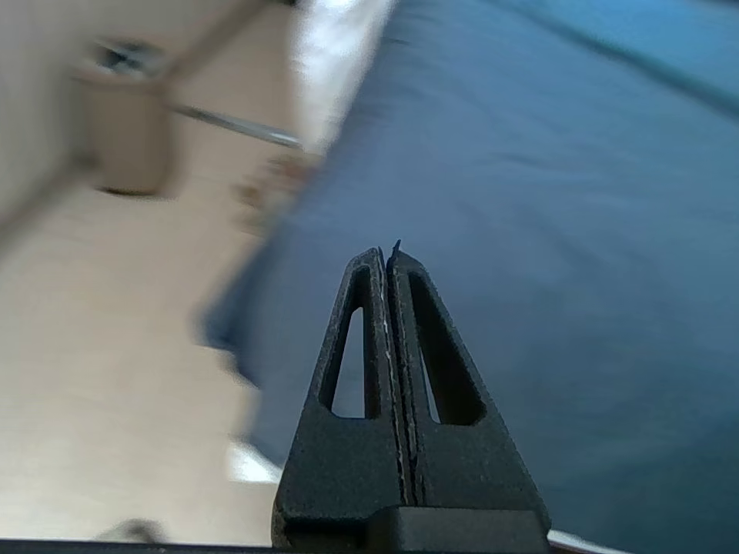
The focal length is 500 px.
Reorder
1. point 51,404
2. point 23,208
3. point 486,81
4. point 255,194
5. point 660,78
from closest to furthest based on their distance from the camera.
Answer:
point 486,81
point 660,78
point 51,404
point 23,208
point 255,194

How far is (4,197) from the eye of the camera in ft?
2.610

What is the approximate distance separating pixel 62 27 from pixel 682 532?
109.8 cm

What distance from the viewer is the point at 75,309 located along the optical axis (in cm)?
75.3

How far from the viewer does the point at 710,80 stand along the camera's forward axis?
1.804 feet

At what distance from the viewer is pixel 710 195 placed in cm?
38.8

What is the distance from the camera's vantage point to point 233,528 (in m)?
0.624

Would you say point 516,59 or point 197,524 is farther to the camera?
point 197,524

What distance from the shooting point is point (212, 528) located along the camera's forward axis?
619 millimetres

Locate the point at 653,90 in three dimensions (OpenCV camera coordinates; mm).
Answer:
(280, -184, 511)

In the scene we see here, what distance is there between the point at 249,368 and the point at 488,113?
0.266m

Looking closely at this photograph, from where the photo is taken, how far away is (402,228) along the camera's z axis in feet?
1.017

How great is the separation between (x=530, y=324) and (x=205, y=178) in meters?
0.876

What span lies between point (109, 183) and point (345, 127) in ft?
2.413

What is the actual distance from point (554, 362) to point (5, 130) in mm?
886

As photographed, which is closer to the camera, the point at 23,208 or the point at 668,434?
the point at 668,434

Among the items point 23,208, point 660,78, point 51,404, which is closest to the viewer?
point 660,78

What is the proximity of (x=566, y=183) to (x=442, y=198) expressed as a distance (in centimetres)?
9.8

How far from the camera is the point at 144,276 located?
82.6cm

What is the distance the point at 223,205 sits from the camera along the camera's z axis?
3.239 ft

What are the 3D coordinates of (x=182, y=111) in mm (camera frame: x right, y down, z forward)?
(-454, -397, 1182)

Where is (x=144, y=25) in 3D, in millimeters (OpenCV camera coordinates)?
(-498, -556, 1075)

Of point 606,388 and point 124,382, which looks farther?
point 124,382
